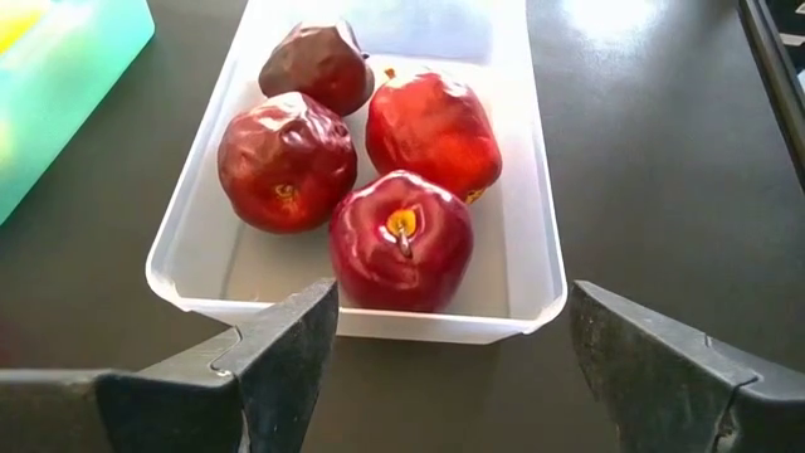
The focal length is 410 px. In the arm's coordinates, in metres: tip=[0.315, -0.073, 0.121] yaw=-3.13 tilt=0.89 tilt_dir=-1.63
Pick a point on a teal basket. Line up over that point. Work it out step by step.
Teal basket: at (63, 67)
Where the gripper would land: (407, 387)
Offset right in the image ≈ -0.228 m
Offset up in the image ≈ 0.188 m
Image right, in the arm's axes = (cos(yaw), sin(yaw)) = (cos(-3.13), sin(-3.13)) = (-1.000, -0.012)
Image up, in the arm's axes = (-sin(yaw), cos(yaw)) = (0.012, -1.000)
Move = offset right · image right + offset up · image up = -0.228 · (-1.000, -0.012) + 0.188 · (0.012, -1.000) = (0.230, -0.185) m
New position = tip + move = (0.315, -0.073) + (0.230, -0.185) = (0.545, -0.258) m
Distance to move = √(0.230² + (-0.185)²) = 0.295 m
Lined up to begin with (within 0.02 m)? 0.295 ≥ 0.02, so no
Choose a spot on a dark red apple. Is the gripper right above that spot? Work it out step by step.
Dark red apple: at (400, 227)
Where the gripper would land: (407, 387)
Offset right in the image ≈ -0.008 m
Offset up in the image ≈ 0.053 m
Image right, in the arm's axes = (cos(yaw), sin(yaw)) = (cos(-3.13), sin(-3.13)) = (-1.000, -0.012)
Image up, in the arm's axes = (-sin(yaw), cos(yaw)) = (0.012, -1.000)
Move = offset right · image right + offset up · image up = -0.008 · (-1.000, -0.012) + 0.053 · (0.012, -1.000) = (0.009, -0.053) m
New position = tip + move = (0.315, -0.073) + (0.009, -0.053) = (0.324, -0.126) m
Distance to move = √(0.009² + (-0.053)²) = 0.054 m
Lined up (within 0.02 m)? 0.054 ≥ 0.02, so no
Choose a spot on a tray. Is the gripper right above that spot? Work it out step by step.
Tray: at (224, 268)
Where the gripper would land: (407, 387)
Offset right in the image ≈ -0.109 m
Offset up in the image ≈ 0.065 m
Image right, in the arm's axes = (cos(yaw), sin(yaw)) = (cos(-3.13), sin(-3.13)) = (-1.000, -0.012)
Image up, in the arm's axes = (-sin(yaw), cos(yaw)) = (0.012, -1.000)
Move = offset right · image right + offset up · image up = -0.109 · (-1.000, -0.012) + 0.065 · (0.012, -1.000) = (0.110, -0.064) m
New position = tip + move = (0.315, -0.073) + (0.110, -0.064) = (0.425, -0.137) m
Distance to move = √(0.110² + (-0.064)²) = 0.127 m
Lined up (within 0.02 m)? 0.127 ≥ 0.02, so no
